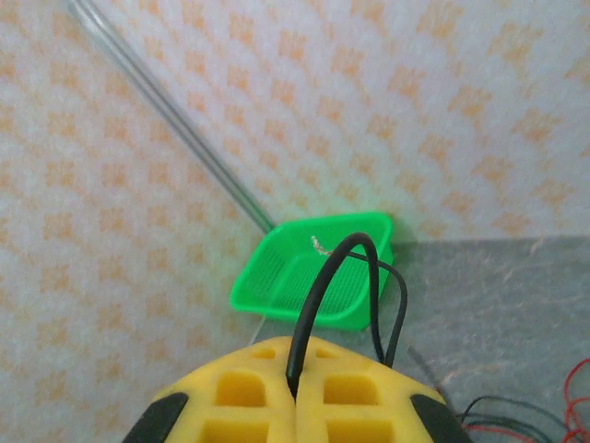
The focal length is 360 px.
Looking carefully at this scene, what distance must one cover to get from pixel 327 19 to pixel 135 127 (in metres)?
0.465

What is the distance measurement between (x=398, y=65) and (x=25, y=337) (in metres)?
0.737

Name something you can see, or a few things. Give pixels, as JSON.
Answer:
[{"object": "black cable", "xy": [312, 314]}]

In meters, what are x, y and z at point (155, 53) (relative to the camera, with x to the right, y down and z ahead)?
(-0.287, -0.331, 0.715)

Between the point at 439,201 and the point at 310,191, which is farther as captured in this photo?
the point at 310,191

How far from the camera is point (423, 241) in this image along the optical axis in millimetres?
766

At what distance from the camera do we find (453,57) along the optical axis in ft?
1.569

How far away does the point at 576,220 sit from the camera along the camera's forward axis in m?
0.568

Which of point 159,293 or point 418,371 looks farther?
point 159,293

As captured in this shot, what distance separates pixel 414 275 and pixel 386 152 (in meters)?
0.253

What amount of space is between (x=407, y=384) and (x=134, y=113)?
0.824m

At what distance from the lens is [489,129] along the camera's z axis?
1.730 ft

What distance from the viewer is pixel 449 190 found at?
2.103 feet

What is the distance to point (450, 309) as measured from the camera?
61.8 cm

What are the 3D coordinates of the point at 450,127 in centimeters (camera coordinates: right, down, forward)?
(23.4, -14.0, 55.4)

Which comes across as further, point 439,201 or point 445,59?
point 439,201

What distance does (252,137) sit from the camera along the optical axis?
0.777m

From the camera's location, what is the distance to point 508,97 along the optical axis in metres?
0.483
